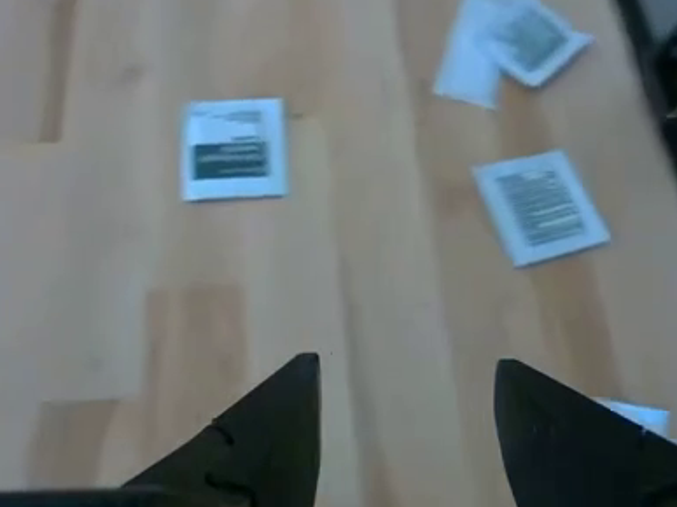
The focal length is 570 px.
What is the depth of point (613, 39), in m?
0.337
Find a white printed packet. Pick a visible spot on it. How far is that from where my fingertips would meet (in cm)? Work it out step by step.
Where the fingertips would meet: at (416, 382), depth ≈ 11.0 cm
White printed packet: at (530, 42), depth ≈ 32.6 cm
Ahead = object depth - fingertip depth = 32.6 - 11.0 = 21.6 cm
Right of the fingertips ≈ 8.7 cm
Down from the fingertips ≈ -15.8 cm
Distance = sqrt(ahead^2 + right^2 + down^2) = sqrt(21.6^2 + 8.7^2 + (-15.8)^2) = 28.1 cm
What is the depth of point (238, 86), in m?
0.298
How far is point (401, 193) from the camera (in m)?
0.283
